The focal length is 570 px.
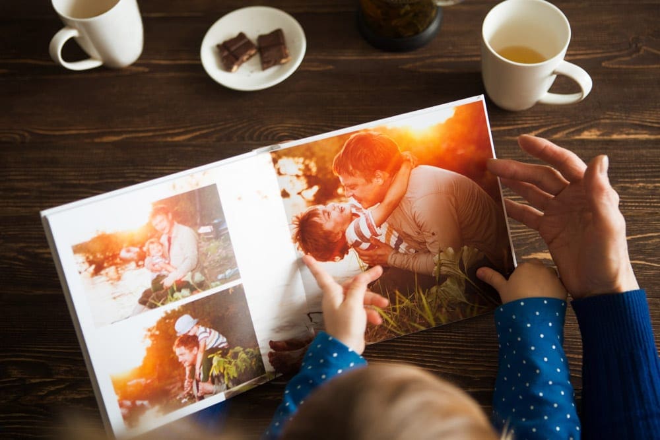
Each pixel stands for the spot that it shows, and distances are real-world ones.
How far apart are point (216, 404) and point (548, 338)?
37 cm

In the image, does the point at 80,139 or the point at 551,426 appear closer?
the point at 551,426

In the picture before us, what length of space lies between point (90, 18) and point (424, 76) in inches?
16.8

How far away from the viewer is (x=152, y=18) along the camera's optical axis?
0.78 metres

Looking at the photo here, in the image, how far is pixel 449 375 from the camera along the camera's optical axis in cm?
65

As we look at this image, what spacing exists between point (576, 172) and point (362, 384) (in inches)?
14.3

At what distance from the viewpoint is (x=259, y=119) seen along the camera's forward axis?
731mm

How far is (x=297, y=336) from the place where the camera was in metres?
0.63

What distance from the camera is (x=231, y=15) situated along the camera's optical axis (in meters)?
0.76

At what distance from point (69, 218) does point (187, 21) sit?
341mm

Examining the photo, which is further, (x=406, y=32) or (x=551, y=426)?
(x=406, y=32)

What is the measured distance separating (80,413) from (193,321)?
183 mm

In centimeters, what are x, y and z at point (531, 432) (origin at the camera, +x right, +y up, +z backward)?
(20, -21, -56)

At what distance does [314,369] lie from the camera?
1.87ft

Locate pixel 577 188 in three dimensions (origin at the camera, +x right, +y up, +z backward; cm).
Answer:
(27, 3, -62)

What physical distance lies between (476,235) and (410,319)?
0.40ft

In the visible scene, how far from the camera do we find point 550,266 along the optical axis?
671 mm

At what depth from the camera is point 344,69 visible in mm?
748

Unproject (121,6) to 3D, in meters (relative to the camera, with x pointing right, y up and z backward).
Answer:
(-0.25, 0.25, -0.67)

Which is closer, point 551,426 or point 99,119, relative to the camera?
point 551,426

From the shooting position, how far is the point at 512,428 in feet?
1.87
